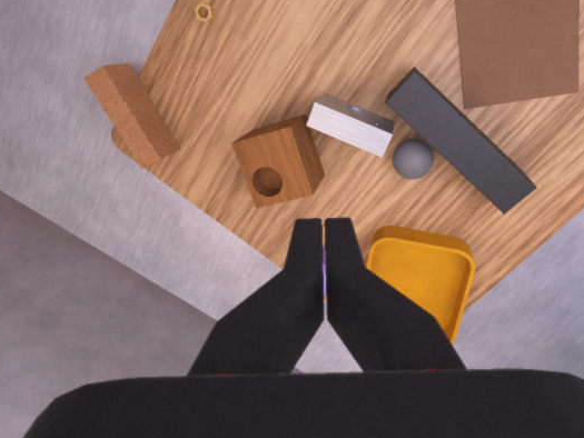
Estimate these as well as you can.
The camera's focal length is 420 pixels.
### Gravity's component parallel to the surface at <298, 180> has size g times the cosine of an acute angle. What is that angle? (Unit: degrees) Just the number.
90

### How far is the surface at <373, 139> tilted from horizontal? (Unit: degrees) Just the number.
0

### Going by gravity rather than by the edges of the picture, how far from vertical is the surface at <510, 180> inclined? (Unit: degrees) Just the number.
90

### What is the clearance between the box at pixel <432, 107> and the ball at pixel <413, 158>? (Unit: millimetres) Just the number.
6

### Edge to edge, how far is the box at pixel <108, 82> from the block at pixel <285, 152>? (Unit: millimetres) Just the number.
90

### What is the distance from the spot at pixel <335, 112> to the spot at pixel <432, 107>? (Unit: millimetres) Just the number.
84

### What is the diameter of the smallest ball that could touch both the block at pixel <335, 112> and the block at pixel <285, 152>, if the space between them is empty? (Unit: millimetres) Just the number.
13

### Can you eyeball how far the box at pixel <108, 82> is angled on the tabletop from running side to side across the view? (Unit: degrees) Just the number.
61

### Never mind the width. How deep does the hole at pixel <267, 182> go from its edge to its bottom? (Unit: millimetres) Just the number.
22

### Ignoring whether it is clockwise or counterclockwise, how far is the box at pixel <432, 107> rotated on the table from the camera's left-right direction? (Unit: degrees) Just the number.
39

